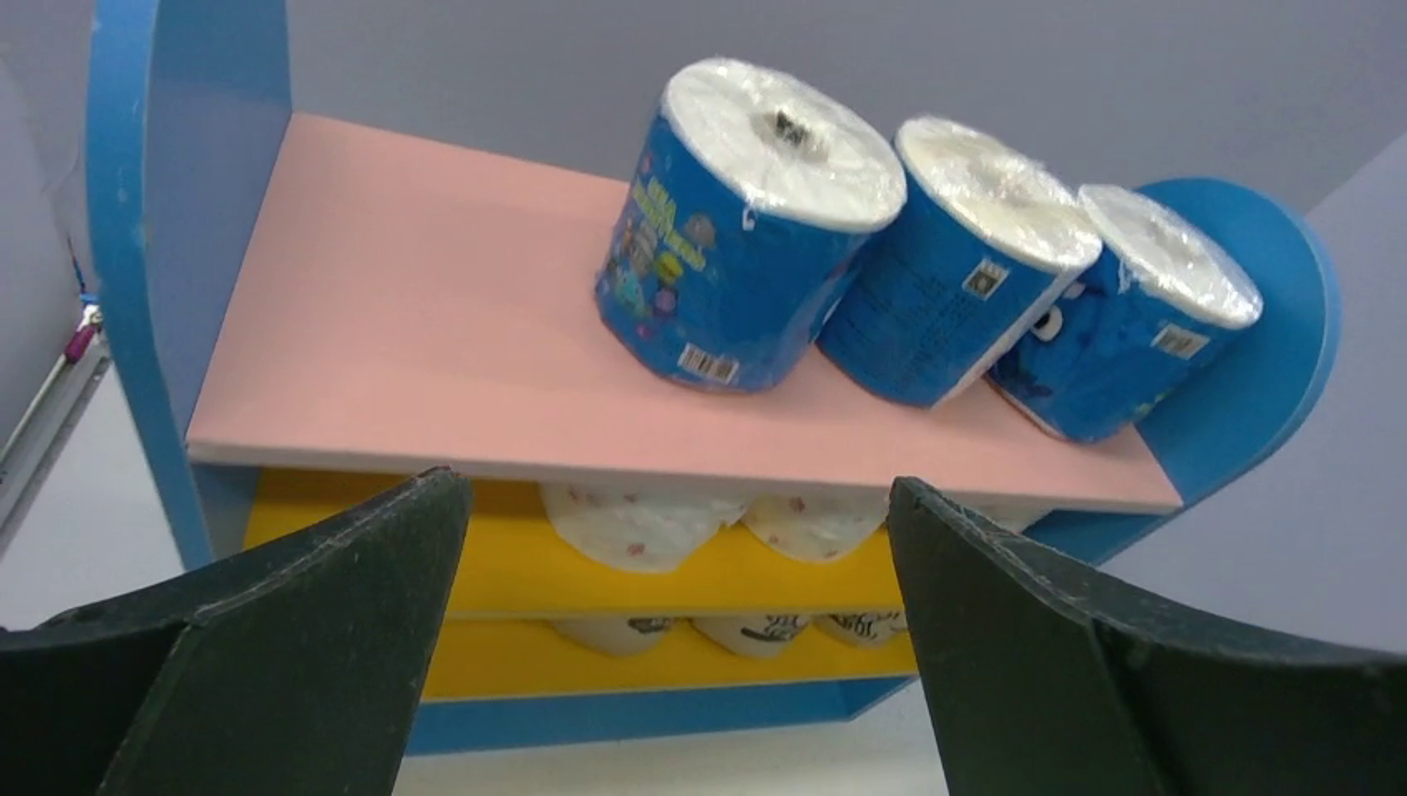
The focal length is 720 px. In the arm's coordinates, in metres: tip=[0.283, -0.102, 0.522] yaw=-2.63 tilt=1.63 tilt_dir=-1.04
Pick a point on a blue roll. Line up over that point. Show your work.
Blue roll: at (1155, 310)
Going straight down, the gripper lands at: (555, 678)
Offset right in the picture ≈ 0.243 m
Offset up in the picture ≈ 0.179 m
Picture right, in the arm's axes = (cos(yaw), sin(yaw)) = (cos(-2.63), sin(-2.63)) = (-0.872, -0.490)
Picture up, in the arm's axes = (-sin(yaw), cos(yaw)) = (0.490, -0.872)
Move = offset right * picture right + offset up * picture up = 0.243 * (-0.872, -0.490) + 0.179 * (0.490, -0.872) = (-0.124, -0.275) m
Goal = tip + move = (0.283, -0.102) + (-0.124, -0.275) = (0.159, -0.377) m
Distance to move = sqrt((-0.124)^2 + (-0.275)^2) = 0.302 m
Lined up already (within 0.02 m)? 0.302 >= 0.02, so no
